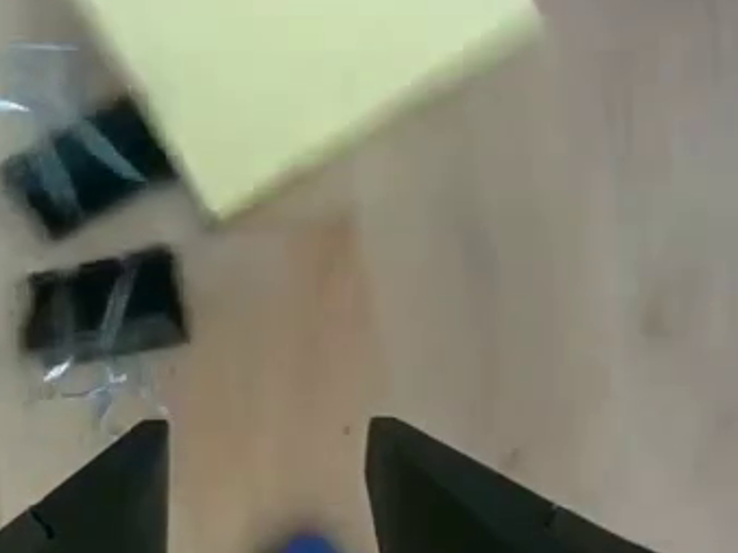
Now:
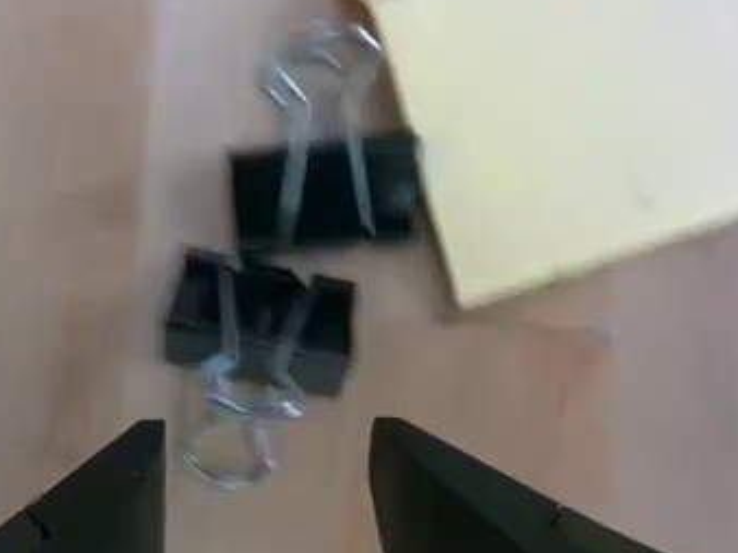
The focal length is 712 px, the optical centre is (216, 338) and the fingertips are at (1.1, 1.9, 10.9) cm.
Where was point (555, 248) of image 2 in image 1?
[283, 144]
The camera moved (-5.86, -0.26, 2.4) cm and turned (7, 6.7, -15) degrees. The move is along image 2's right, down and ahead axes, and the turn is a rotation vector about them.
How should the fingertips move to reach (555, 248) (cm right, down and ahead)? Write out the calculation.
Same point in image 1: (283, 144)
Lens distortion: small
Corrected for the turn = (283, 144) rotated by (-7, -6.7, 15) degrees = (235, 247)
Parallax in x = 235 - 555 = -320 px
Pixels from centre = 235 - 216 = 19 px
Depth = (focal length · move right - pixels from centre · move ahead) / parallax = (712 · (-5.86) - 19 · 2.4) / (-320) = (-4172.32 - 45.6) / (-320) = -4217.92 / (-320) = 13.2 cm
Right of the camera = (x - centre x) · depth / focal length = (555 - 216) · 13.2 / 712 = 6.3 cm
Down from the camera = (y - centre y) · depth / focal length = (248 - 338) · 13.2 / 712 = -1.7 cm
From the fingertips = (right, down, depth) - fingertips = (6.3, -1.7, 13.2) - (1.1, 1.9, 10.9) = (5.2, -3.6, 2.3) cm
Would the fingertips close on that exact spot? no
